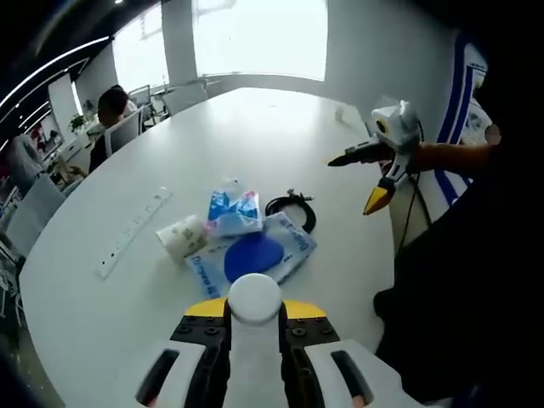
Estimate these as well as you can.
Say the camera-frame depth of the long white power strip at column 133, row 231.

391 mm

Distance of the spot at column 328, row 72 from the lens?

1448 mm

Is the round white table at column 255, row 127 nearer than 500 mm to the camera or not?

No

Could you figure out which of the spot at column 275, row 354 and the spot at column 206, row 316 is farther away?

The spot at column 275, row 354

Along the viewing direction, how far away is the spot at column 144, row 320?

256 mm

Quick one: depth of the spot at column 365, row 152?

318 mm

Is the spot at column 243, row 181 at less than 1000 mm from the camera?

Yes

